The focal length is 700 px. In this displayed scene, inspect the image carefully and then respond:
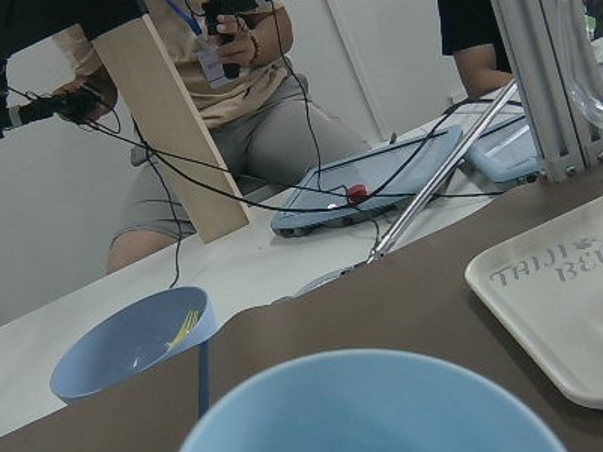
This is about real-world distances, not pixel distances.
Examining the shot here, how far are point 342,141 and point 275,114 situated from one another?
0.170 metres

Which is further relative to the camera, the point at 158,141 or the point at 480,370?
the point at 158,141

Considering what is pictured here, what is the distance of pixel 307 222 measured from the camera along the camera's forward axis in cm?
107.0

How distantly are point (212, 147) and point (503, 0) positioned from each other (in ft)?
2.343

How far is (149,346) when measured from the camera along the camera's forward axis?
0.851m

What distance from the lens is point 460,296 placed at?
550 millimetres

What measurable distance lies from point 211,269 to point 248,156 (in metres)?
0.482

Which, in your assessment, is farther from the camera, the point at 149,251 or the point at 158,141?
the point at 149,251

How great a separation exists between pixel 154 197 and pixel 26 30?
1.523 feet

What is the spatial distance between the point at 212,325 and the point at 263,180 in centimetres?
84.3

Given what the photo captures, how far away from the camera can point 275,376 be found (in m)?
0.199

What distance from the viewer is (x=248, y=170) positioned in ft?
5.207

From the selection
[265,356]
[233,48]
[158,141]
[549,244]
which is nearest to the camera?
[549,244]

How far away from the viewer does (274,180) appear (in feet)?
5.058

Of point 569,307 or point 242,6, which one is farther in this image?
point 242,6

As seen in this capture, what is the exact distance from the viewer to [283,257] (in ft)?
3.439

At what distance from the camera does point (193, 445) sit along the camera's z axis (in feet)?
0.604

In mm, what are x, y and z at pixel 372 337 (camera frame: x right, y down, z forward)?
(56, 89, 553)

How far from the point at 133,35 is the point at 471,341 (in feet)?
2.789

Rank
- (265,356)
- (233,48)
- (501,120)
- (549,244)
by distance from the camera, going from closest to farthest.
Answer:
(549,244), (265,356), (501,120), (233,48)

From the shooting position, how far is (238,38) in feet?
4.359

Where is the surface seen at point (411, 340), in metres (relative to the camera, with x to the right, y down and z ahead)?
(0.083, 0.087, 0.525)

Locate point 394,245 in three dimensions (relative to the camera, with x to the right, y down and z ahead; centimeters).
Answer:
(12.3, 2.6, 92.2)
